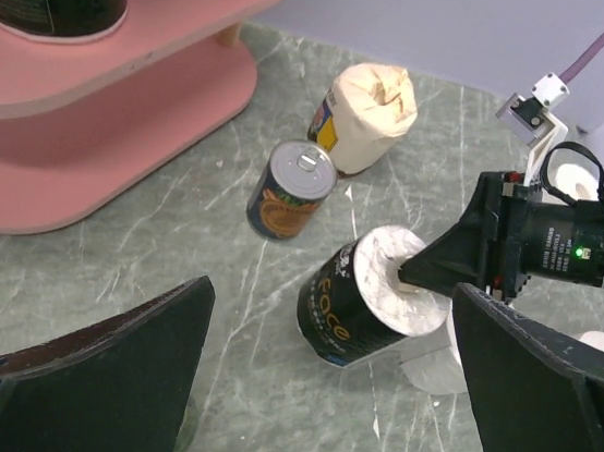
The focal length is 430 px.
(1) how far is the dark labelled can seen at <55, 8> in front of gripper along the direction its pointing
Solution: Something like 7.9 in.
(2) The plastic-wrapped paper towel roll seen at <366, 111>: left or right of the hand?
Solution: Looks like right.
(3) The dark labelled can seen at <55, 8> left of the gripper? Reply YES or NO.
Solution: YES.
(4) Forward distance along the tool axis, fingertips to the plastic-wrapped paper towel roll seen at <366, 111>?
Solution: 14.4 in.
